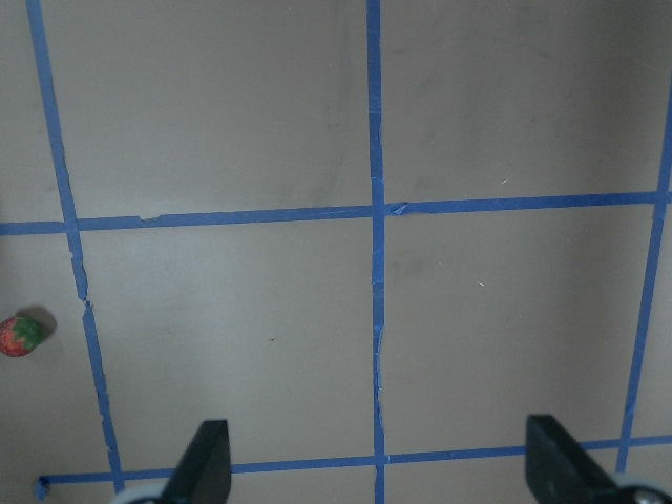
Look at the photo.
Q1. Determine the left-right offset of the red strawberry at [22, 333] from the fingertips. Report lengths in cm. Tell me briefly.
A1. Close to 26.0 centimeters to the left.

Q2. what depth is the red strawberry at [22, 333] at
Report lengths in cm. Answer in a sentence.
A2. It's about 37.9 centimeters away.

